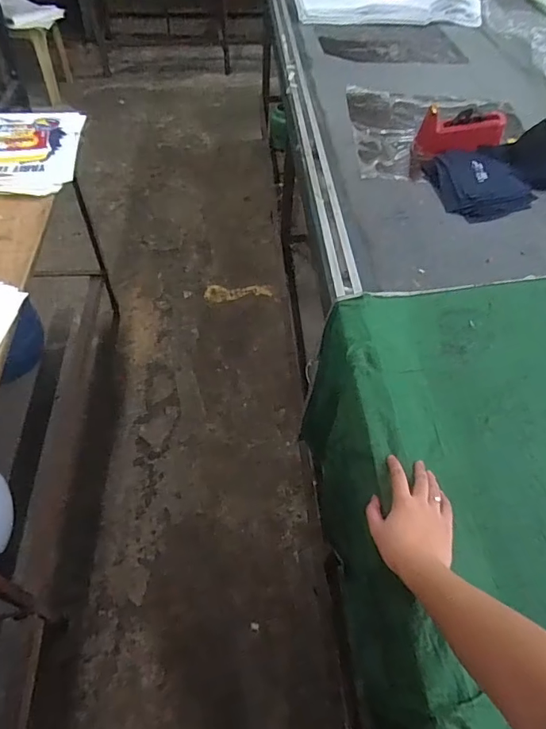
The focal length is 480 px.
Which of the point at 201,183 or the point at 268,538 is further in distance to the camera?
the point at 201,183

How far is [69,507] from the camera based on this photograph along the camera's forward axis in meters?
1.476

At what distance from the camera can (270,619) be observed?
1327 mm

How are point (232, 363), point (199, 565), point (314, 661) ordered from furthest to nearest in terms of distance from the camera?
point (232, 363) > point (199, 565) > point (314, 661)

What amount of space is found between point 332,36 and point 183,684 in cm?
210.5

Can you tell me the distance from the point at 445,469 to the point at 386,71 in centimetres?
134.0

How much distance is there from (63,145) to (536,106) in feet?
4.380

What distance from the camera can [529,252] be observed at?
3.268 ft

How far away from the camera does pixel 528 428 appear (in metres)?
0.744

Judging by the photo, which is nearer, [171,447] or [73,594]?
[73,594]

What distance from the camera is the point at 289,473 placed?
5.156 ft

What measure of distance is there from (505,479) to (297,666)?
0.887m

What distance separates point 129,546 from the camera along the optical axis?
1.409 meters

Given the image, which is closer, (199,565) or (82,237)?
(199,565)

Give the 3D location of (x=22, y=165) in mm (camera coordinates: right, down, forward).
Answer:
(-647, -513, 1250)

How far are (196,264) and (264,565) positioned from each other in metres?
1.349

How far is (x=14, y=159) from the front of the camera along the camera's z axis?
1265 mm

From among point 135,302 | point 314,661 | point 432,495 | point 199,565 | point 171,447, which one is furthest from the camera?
point 135,302

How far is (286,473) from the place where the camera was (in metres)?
1.573

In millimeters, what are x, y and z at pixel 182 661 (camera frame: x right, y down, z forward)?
(-238, 775, 1266)

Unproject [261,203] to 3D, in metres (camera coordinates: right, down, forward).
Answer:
(-0.057, -0.801, 2.414)

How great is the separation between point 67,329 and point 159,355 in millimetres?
452

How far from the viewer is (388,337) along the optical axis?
825mm
